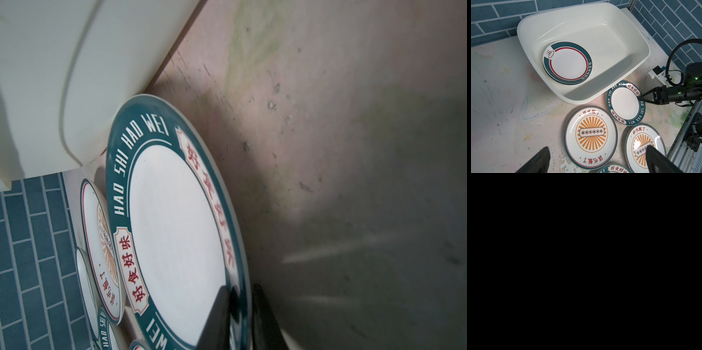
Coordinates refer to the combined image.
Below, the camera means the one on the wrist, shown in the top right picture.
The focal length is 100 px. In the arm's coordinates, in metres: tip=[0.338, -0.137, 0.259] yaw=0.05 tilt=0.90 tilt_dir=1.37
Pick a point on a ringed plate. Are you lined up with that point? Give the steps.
Ringed plate: at (567, 61)
Where the gripper would land if lowered vertically: (575, 138)
Error right in the image ~ -0.054 m
Error up in the image ~ 0.248 m
Image right, in the arm's axes = (cos(yaw), sin(yaw)) = (cos(0.05), sin(0.05)) = (0.999, 0.050)
Image up, in the arm's axes = (-sin(yaw), cos(yaw)) = (-0.050, 0.999)
Move = error right * image right + error up * image up = -0.054 * (0.999, 0.050) + 0.248 * (-0.050, 0.999) = (-0.066, 0.245) m
New position = tip + move = (0.338, -0.137) + (-0.066, 0.245) = (0.272, 0.108) m
Length of the move = sqrt((-0.066)**2 + 0.245**2) = 0.254 m
Lined up (within 0.02 m)? 0.254 >= 0.02, so no
